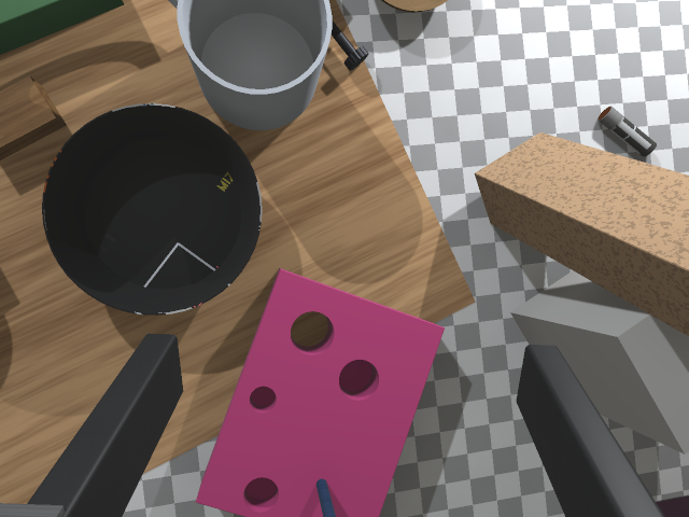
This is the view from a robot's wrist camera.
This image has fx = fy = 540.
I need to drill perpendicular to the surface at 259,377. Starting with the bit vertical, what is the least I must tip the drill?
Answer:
0 degrees
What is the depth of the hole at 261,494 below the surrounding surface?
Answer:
0.019 metres
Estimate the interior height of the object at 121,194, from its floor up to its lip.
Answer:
0.033 metres
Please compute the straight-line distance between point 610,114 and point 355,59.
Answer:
0.211 metres
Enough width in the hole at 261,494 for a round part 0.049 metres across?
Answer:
no
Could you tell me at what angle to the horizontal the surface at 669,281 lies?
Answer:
90 degrees
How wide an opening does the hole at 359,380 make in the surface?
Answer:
0.029 metres
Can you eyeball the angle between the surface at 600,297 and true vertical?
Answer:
0 degrees
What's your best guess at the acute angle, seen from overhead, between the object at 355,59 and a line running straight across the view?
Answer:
50 degrees
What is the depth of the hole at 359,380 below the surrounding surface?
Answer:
0.027 metres
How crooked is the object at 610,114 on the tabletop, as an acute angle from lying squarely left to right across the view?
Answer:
36 degrees
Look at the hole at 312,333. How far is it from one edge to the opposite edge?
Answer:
0.031 metres
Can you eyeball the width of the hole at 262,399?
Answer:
0.018 metres
